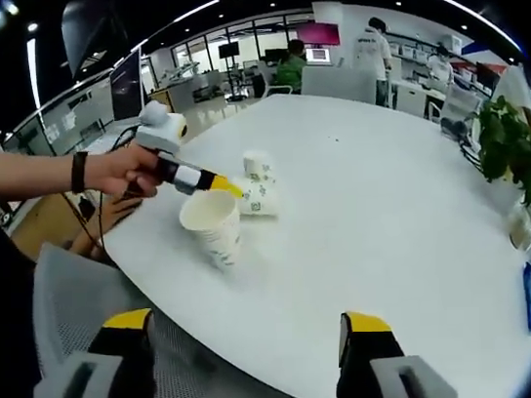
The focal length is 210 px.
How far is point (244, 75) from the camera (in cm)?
376.7
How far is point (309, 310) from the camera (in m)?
0.234
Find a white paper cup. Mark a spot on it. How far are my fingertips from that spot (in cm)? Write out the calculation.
Where the fingertips would meet: at (263, 297), depth ≈ 12.8 cm
White paper cup: at (259, 201), depth ≈ 33.7 cm
Ahead = object depth - fingertip depth = 33.7 - 12.8 = 20.9 cm
Right of the fingertips ≈ 1.0 cm
Down from the fingertips ≈ -7.7 cm
Distance = sqrt(ahead^2 + right^2 + down^2) = sqrt(20.9^2 + 1.0^2 + (-7.7)^2) = 22.3 cm
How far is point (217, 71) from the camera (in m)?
4.337
